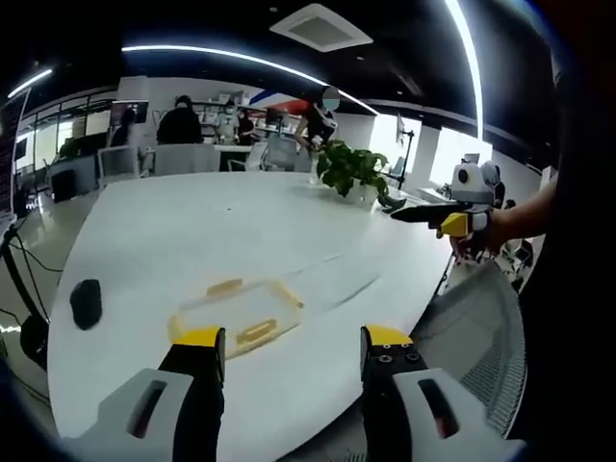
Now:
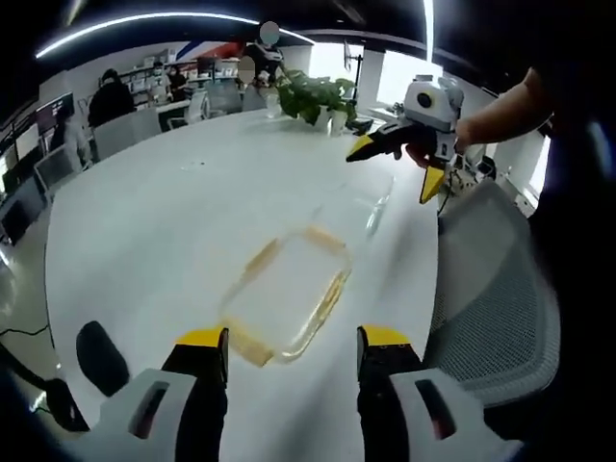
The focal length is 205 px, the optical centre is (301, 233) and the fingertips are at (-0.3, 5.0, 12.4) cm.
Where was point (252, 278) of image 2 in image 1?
[210, 302]
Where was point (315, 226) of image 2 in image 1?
[282, 282]
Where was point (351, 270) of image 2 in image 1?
[293, 326]
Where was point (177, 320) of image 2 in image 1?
[148, 305]
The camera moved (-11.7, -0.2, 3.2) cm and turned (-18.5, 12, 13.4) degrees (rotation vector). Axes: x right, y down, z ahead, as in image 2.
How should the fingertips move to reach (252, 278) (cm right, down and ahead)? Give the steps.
In image 1: (210, 302)
Lens distortion: too large to triangulate
Depth ≈ 24.2 cm
Right of the camera ≈ -6.0 cm
Down from the camera ≈ 5.6 cm
Offset = (right, down, depth) - fingertips = (-6.0, 5.6, 24.2) - (-0.3, 5.0, 12.4) = (-5.7, 0.6, 11.8) cm
Between the fingers? no
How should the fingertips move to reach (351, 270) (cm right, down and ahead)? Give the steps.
In image 1: (293, 326)
Lens distortion: small
Without the rotation = (293, 326) rotated by (18.5, -12, -13.4) degrees = (265, 260)
Disparity in x = 265 - 351 = -86 px
Pixels from centre = 265 - 301 = -36 px
Depth = (focal length × move right - pixels from centre × move ahead) / disparity = (205 × (-11.7) - (-36) × 3.2) / (-86) = (-2398.5 - (-115.2)) / (-86) = -2283.3 / (-86) = 26.6 cm
Right of the camera ≈ 6.7 cm
Down from the camera ≈ 5.1 cm
Offset = (right, down, depth) - fingertips = (6.7, 5.1, 26.6) - (-0.3, 5.0, 12.4) = (7.0, 0.1, 14.2) cm
Between the fingers? no
